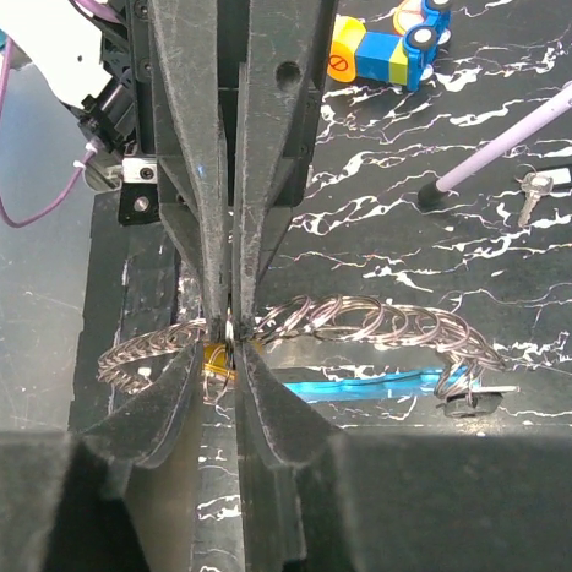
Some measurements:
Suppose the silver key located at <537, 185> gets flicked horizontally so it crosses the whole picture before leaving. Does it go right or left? left
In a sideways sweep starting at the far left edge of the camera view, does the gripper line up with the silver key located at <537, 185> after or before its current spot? after
